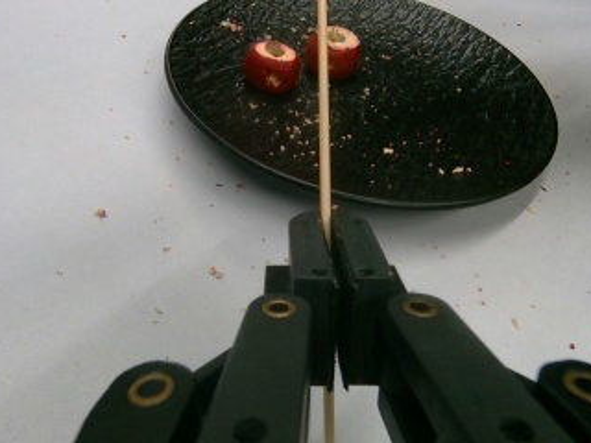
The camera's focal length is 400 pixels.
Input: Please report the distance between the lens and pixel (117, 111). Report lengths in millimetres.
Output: 201 mm
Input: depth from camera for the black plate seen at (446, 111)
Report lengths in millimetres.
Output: 226 mm
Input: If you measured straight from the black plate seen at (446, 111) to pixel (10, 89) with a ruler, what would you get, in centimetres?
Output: 23 cm
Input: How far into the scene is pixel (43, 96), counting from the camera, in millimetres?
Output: 200 mm
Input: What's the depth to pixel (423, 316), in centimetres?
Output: 7 cm
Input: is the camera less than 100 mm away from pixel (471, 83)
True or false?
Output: False
